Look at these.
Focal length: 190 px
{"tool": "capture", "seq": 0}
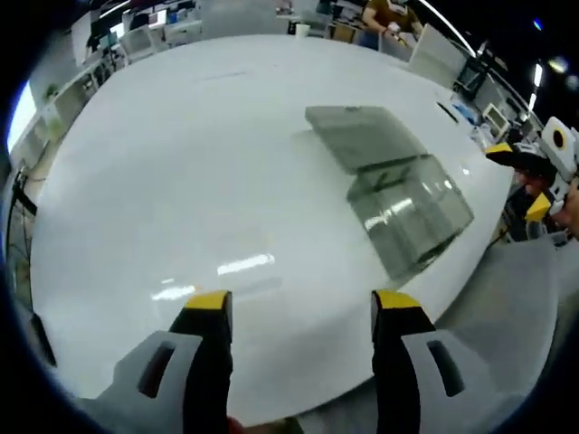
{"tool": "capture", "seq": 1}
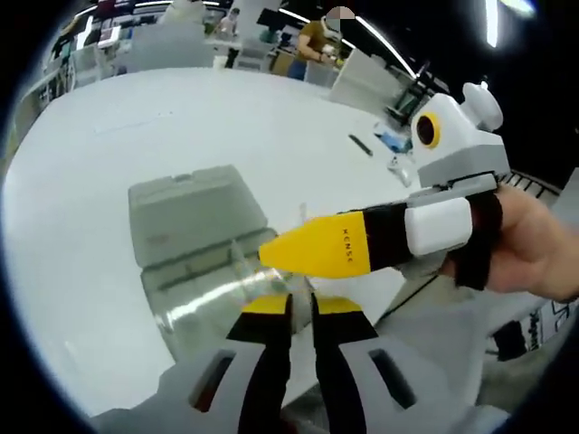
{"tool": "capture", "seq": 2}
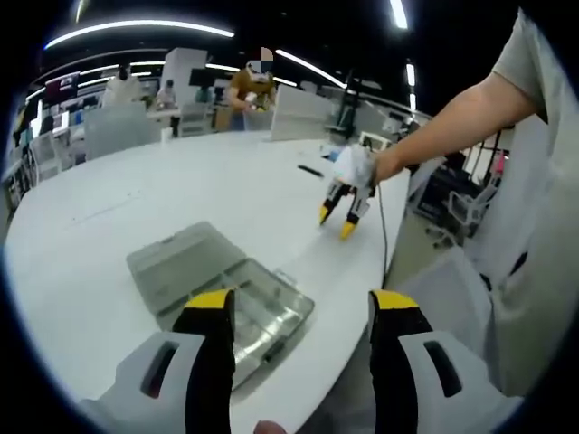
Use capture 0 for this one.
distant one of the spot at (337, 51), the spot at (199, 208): the spot at (337, 51)
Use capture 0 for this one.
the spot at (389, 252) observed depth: 19 cm
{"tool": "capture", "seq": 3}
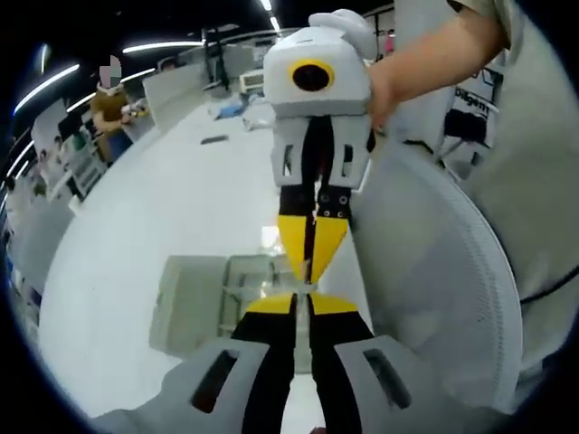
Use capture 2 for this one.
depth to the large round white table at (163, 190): 44 cm
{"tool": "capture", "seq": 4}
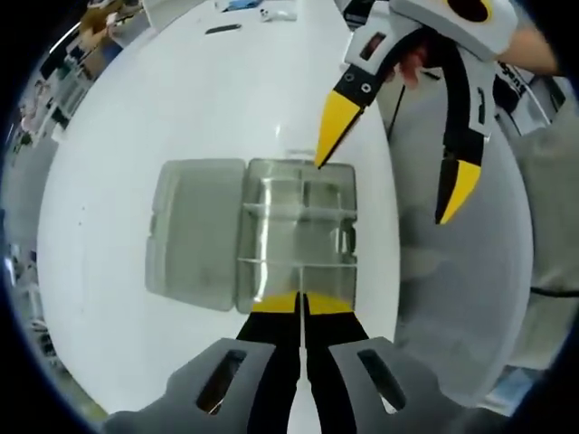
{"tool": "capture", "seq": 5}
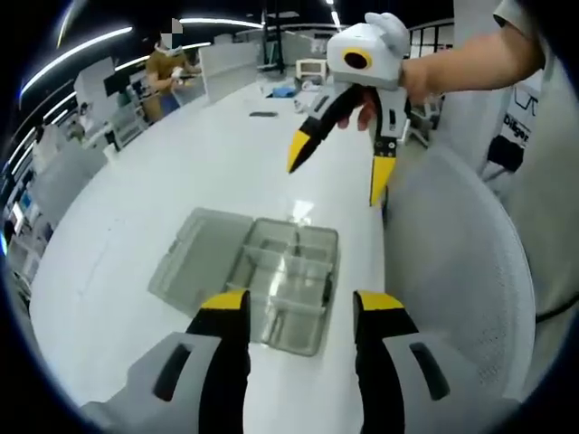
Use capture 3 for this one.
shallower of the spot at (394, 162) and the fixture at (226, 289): the fixture at (226, 289)
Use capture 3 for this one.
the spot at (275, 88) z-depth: 11 cm
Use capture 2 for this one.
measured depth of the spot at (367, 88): 400 cm
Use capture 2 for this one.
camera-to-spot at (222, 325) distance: 7 cm
